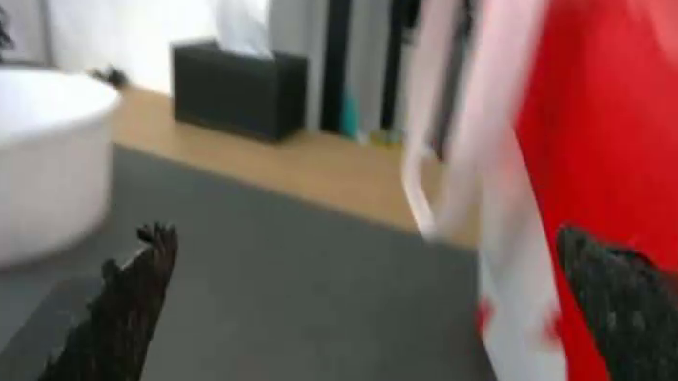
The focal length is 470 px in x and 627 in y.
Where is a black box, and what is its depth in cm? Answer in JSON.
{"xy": [233, 92], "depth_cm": 75.6}
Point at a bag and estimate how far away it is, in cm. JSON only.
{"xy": [621, 111], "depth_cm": 16.0}
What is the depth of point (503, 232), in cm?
23.7
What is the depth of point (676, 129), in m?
0.144
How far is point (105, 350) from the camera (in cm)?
9.3
